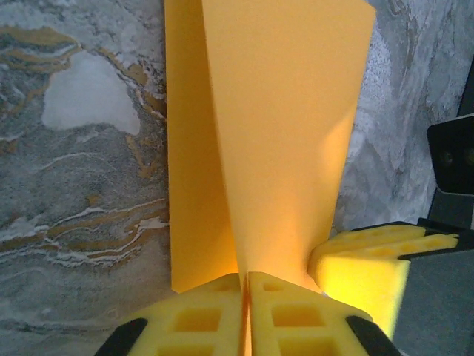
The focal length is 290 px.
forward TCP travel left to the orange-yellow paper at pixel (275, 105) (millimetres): 41
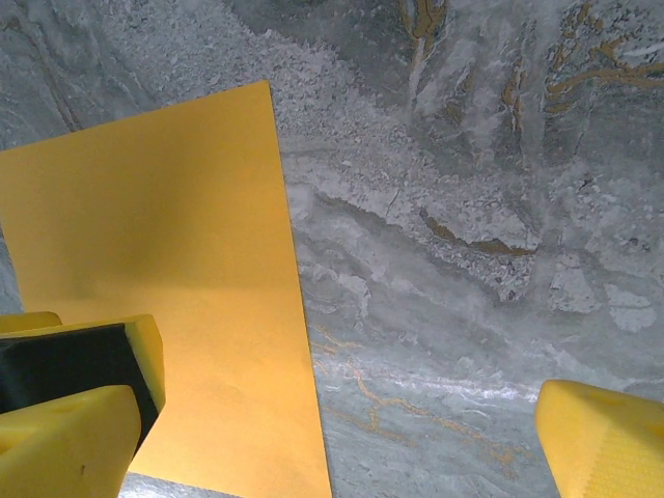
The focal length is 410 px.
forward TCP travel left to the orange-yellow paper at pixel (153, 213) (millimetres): 114
